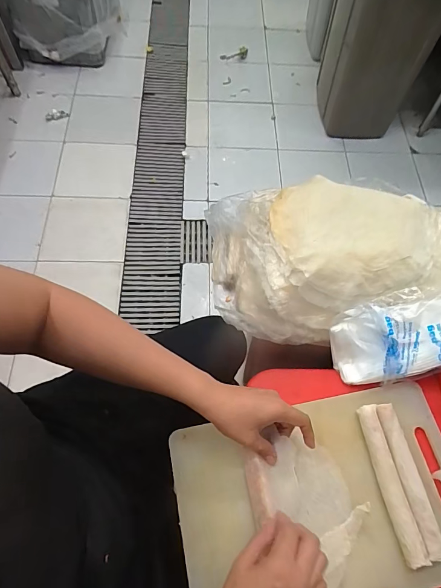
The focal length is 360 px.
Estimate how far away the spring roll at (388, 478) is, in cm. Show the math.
Opposite edges: (361, 406), (420, 568)
Real span: about 23.6 cm
Apparent span = sqrt((420 - 361)^2 + (568 - 406)^2) = 172 px
Distance = focal length * real span / apparent span = 360 * 23.6 / 172 = 49.4 cm
